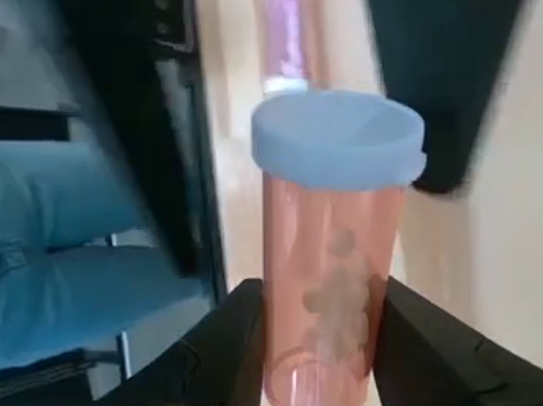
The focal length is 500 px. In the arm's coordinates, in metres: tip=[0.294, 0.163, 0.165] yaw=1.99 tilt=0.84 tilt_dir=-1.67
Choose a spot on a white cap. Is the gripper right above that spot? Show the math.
White cap: pixel (338, 140)
Spot straight below the gripper: (539, 260)
Gap right in the picture ≈ 0.027 m, ignoring height (the point only appears left of the landing spot because of the viewpoint)
Gap up in the picture ≈ 0.029 m
Picture right, in the arm's axes = (cos(yaw), sin(yaw)) = (cos(1.99), sin(1.99)) = (-0.407, 0.913)
Picture up, in the arm's axes = (-sin(yaw), cos(yaw)) = (-0.913, -0.407)
Move = gap right × picture right + gap up × picture up = 0.027 × (-0.407, 0.913) + 0.029 × (-0.913, -0.407) = (-0.037, 0.013) m
New position = tip + move = (0.294, 0.163) + (-0.037, 0.013) = (0.257, 0.176) m
Length of the move = √((-0.037)² + 0.013²) = 0.039 m
Lined up (within 0.02 m)? 0.039 ≥ 0.02, so no
